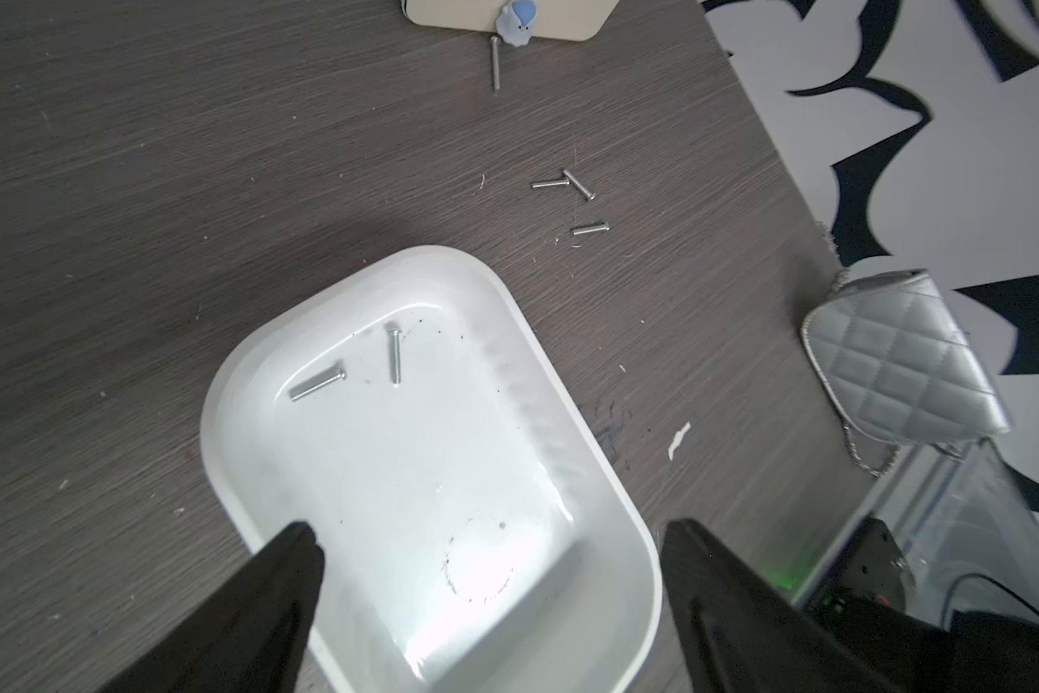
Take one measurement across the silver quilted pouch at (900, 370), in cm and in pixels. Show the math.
Actual span ≈ 14.7 cm
Edge pixels: (858, 280), (935, 446)
Span in pixels = √((935 − 858)² + (446 − 280)²) = 183 px
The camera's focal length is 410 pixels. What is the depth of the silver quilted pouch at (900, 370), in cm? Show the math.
Depth = focal length × actual span / span in pixels = 410 × 14.7 / 183 = 32.9 cm
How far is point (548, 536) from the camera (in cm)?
27.6
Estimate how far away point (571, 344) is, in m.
0.313
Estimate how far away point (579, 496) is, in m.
0.269
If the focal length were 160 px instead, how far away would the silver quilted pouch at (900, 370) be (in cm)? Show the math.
Depth = focal length × actual span / span in pixels = 160 × 14.7 / 183 = 12.9 cm
